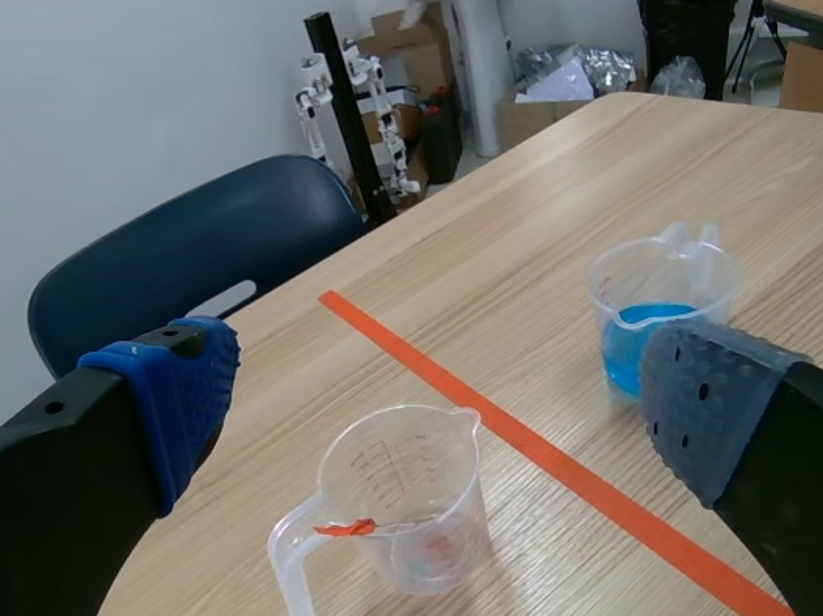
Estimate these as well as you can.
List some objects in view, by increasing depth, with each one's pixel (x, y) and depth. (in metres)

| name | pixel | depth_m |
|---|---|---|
| clear plastic measuring cup | [634, 288] | 0.456 |
| dark blue chair | [265, 222] | 0.819 |
| clear plastic bag | [682, 77] | 2.140 |
| cardboard box | [517, 121] | 2.298 |
| cardboard box | [416, 164] | 2.326 |
| cardboard box | [404, 102] | 2.376 |
| cardboard box | [424, 47] | 2.411 |

